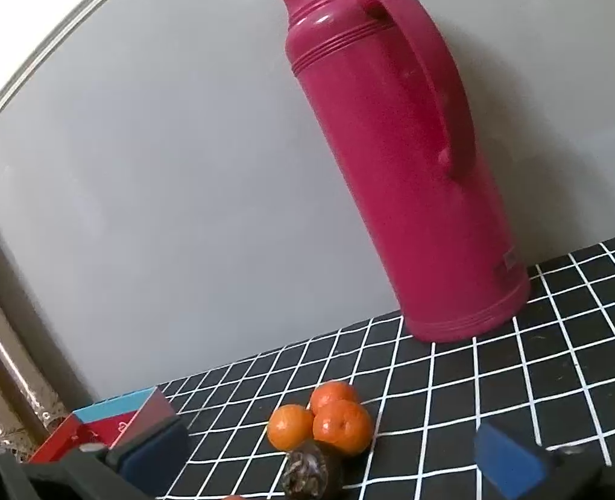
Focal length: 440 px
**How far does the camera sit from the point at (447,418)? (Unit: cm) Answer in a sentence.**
Seen from the camera, the point at (447,418) lies at a depth of 28.9cm.

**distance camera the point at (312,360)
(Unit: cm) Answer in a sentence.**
By my estimate, the point at (312,360) is 47.4cm from the camera.

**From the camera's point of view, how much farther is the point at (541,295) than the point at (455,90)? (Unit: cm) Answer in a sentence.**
Along the optical axis, the point at (541,295) is offset behind the point at (455,90) by 8.3cm.

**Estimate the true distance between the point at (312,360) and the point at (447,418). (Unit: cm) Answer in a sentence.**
The estimated distance from the point at (447,418) to the point at (312,360) is 20.8cm.

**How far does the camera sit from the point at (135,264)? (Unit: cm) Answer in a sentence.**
The distance from the camera to the point at (135,264) is 62.4cm.

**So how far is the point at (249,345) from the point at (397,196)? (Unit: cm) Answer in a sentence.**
A string stretched from the point at (249,345) to the point at (397,196) would measure 34.1cm.

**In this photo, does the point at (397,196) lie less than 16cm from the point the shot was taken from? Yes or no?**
no

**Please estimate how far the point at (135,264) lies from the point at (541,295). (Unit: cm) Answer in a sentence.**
In the real scene, the point at (135,264) and the point at (541,295) are separated by 53.0cm, point to point.

